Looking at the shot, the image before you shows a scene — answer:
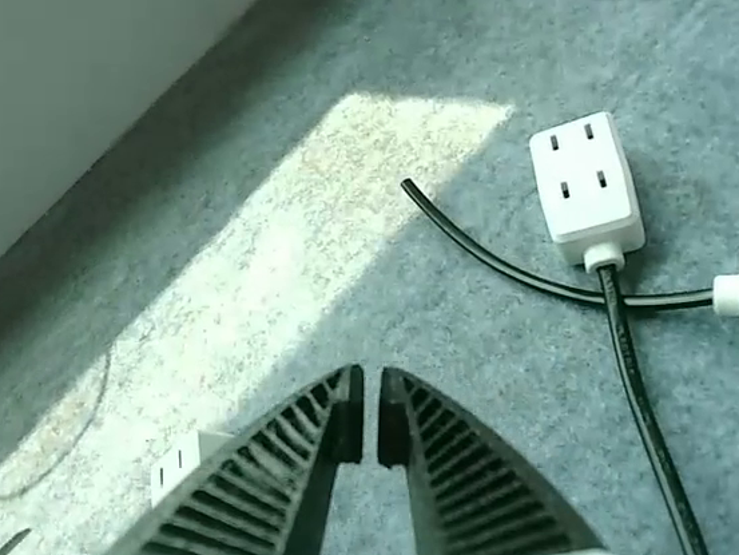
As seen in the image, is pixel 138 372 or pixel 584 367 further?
pixel 138 372

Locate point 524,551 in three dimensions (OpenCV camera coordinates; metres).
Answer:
(0.020, 0.036, 0.079)

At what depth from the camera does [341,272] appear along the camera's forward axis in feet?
0.835

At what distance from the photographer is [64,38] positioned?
0.385m

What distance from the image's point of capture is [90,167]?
0.425m

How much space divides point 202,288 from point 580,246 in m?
0.180

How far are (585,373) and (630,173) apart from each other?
2.62 inches

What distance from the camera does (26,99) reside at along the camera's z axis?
0.387 metres

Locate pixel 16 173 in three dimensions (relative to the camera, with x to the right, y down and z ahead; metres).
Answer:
(-0.226, -0.067, 0.401)

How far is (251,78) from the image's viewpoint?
38.1 cm

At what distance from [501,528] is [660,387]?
108mm

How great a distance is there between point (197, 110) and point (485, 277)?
25.4 centimetres

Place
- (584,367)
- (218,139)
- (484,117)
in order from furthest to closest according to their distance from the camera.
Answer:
(218,139) → (484,117) → (584,367)

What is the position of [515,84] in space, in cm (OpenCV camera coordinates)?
(6.4, -8.5, 26.4)

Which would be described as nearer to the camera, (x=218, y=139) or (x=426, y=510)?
(x=426, y=510)

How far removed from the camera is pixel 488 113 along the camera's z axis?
26.3cm

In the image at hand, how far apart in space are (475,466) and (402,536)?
3.94 inches

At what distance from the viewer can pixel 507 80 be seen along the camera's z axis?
10.53 inches

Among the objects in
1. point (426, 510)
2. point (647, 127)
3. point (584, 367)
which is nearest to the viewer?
point (426, 510)

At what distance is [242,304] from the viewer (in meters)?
0.273

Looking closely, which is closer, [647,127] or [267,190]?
[647,127]

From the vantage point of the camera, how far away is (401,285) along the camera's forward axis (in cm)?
23.5

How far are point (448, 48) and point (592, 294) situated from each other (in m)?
0.167
